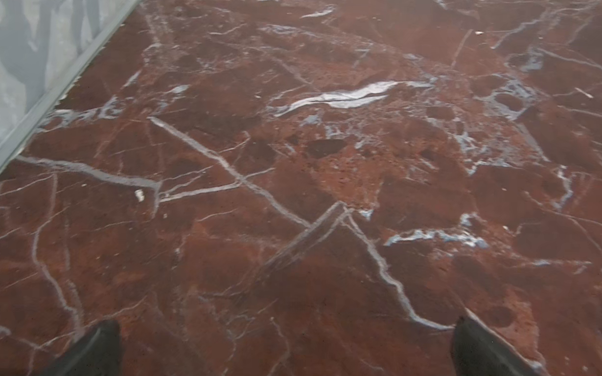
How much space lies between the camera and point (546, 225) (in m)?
0.195

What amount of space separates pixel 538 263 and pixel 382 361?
0.098 metres

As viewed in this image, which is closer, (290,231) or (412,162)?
(290,231)

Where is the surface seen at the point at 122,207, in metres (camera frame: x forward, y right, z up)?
(0.197, -0.108, -0.010)

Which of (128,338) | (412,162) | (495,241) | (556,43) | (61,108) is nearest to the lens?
(128,338)

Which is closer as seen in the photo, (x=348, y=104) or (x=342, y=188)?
(x=342, y=188)

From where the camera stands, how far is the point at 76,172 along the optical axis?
209mm

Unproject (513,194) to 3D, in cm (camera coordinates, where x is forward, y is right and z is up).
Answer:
(20.5, 12.7, -0.2)

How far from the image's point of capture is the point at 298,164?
8.45 inches

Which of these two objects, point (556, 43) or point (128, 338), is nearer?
point (128, 338)

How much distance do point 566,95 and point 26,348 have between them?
0.366 m

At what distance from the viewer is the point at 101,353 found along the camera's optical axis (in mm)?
89

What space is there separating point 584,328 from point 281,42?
0.860ft

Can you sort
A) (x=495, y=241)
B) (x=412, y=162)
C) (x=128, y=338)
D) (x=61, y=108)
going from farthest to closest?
(x=61, y=108), (x=412, y=162), (x=495, y=241), (x=128, y=338)

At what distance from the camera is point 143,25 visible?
293 millimetres

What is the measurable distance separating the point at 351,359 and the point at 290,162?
0.108 m

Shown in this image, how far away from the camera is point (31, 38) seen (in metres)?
0.290

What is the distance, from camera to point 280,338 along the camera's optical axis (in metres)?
0.165

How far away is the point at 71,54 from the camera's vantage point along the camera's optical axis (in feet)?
1.106

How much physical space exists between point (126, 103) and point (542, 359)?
286mm

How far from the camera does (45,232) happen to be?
0.189 metres

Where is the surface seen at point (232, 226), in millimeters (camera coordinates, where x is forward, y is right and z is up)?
(192, -40, -20)

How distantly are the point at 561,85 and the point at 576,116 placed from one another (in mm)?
30
